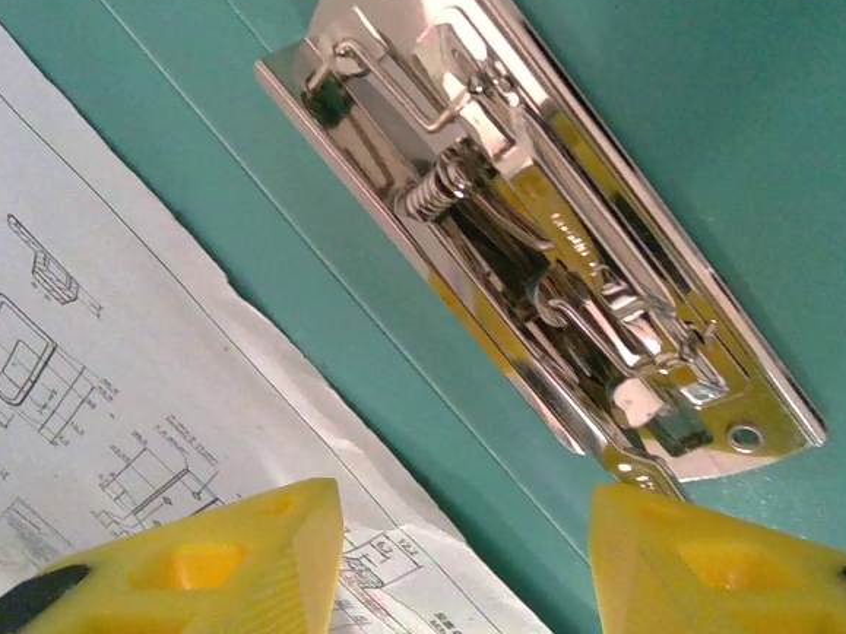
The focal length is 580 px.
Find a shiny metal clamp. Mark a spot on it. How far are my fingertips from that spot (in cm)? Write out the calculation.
Where the fingertips would meet: at (466, 510), depth ≈ 9.3 cm
Shiny metal clamp: at (536, 225), depth ≈ 8.3 cm
Forward = object depth - fingertip depth = 8.3 - 9.3 = -1.0 cm
Right of the fingertips ≈ 1.0 cm
Down from the fingertips ≈ -4.5 cm
Total distance = √(forward² + right² + down²) = √((-1.0)² + 1.0² + (-4.5)²) = 4.7 cm
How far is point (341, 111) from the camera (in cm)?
8.5
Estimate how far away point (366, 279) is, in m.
0.10
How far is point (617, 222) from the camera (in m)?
0.08
